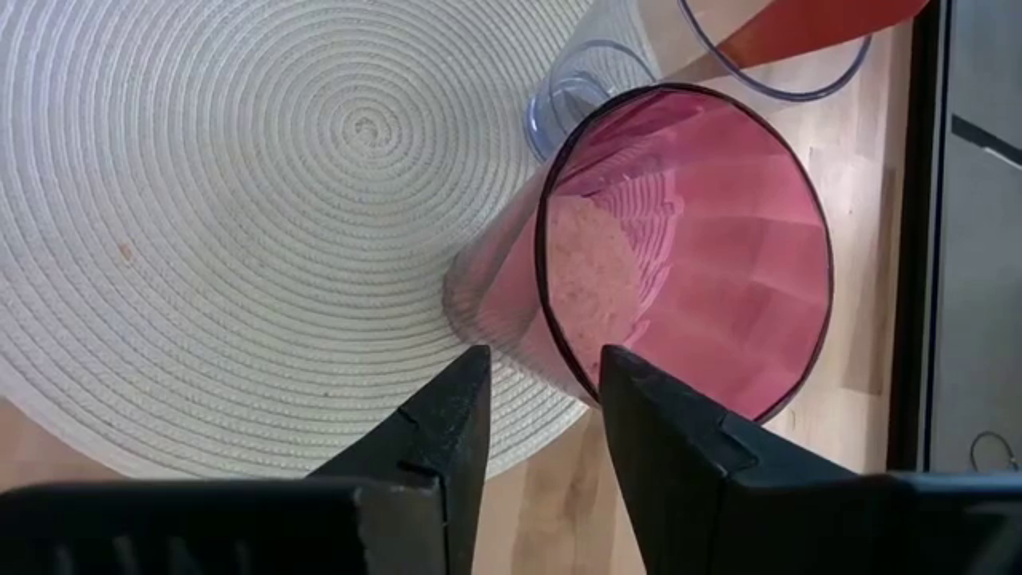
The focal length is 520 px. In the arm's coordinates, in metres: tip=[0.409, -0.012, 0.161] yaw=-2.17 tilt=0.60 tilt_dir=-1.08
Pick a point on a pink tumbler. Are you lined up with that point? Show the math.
Pink tumbler: pixel (679, 272)
Where the gripper would land if lowered vertically: (433, 375)
Gap right in the picture ≈ 0.070 m
Gap up in the picture ≈ 0.038 m
Picture right, in the arm's axes = (cos(yaw), sin(yaw)) = (cos(-2.17), sin(-2.17)) = (-0.564, -0.826)
Picture up, in the arm's axes = (-sin(yaw), cos(yaw)) = (0.826, -0.564)
Move = gap right * picture right + gap up * picture up = 0.070 * (-0.564, -0.826) + 0.038 * (0.826, -0.564) = (-0.008, -0.079) m
New position = tip + move = (0.409, -0.012) + (-0.008, -0.079) = (0.401, -0.091) m
Length of the move = sqrt((-0.008)^2 + (-0.079)^2) = 0.079 m
Lined up (within 0.02 m)? 0.079 >= 0.02, so no
